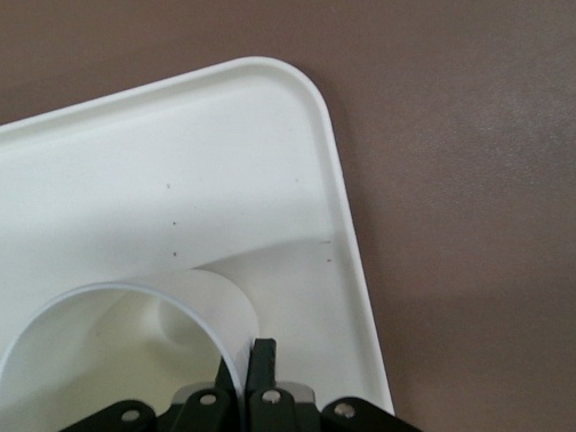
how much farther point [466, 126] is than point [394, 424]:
8.4 cm
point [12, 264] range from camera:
21.9 cm
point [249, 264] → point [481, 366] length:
11.0 cm
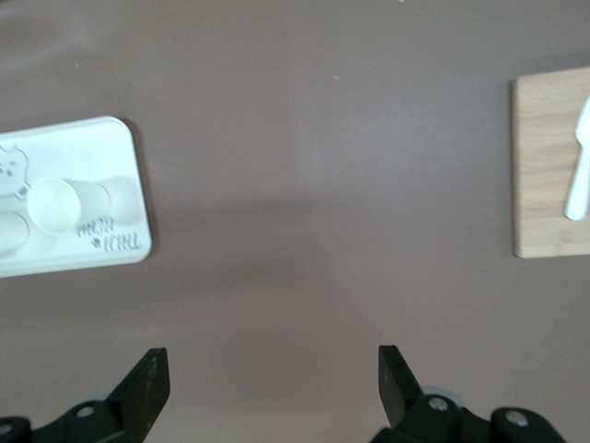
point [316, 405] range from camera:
56.0 cm
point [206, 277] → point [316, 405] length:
26.6 cm
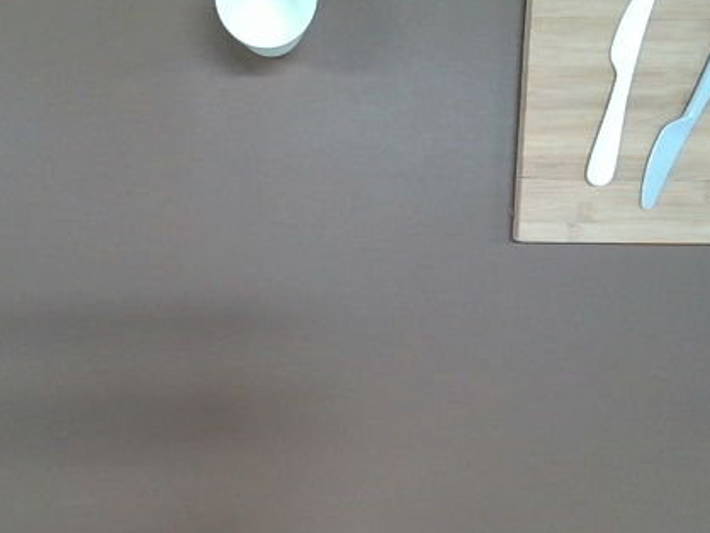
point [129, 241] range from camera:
58.7 cm
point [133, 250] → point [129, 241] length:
0.8 cm
